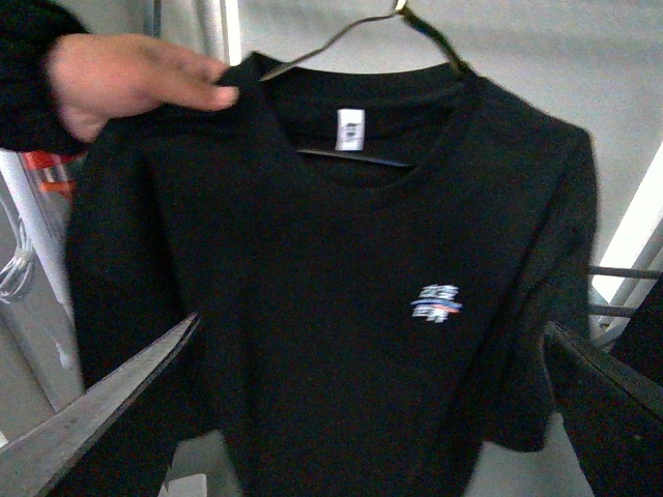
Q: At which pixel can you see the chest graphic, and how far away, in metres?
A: (440, 302), 0.344m
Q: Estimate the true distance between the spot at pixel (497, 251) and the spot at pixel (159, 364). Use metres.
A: 0.288m
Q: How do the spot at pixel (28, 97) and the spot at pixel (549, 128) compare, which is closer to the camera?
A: the spot at pixel (28, 97)
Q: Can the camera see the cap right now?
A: nope
